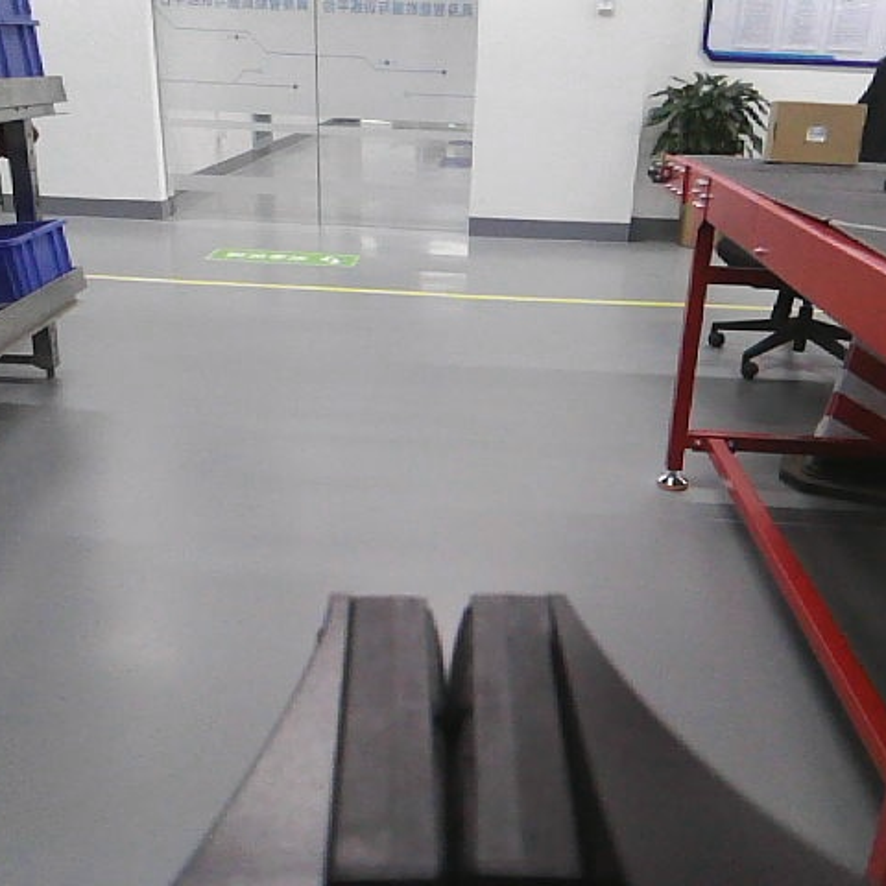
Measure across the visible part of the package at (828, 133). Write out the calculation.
Physical size ≈ 22.9 cm
Edges: (769, 131), (861, 135)
Size in the image = √((861 − 769)² + (135 − 131)²) = 92 px
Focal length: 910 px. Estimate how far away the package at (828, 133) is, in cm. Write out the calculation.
Depth = focal length × physical size ÷ size in the image = 910 × 22.9 ÷ 92 = 226.5 cm
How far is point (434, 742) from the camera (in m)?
0.091
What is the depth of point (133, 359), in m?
3.056
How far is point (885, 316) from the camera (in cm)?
114.0
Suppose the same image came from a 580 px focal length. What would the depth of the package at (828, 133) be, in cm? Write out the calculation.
Depth = focal length × physical size ÷ size in the image = 580 × 22.9 ÷ 92 = 144.4 cm
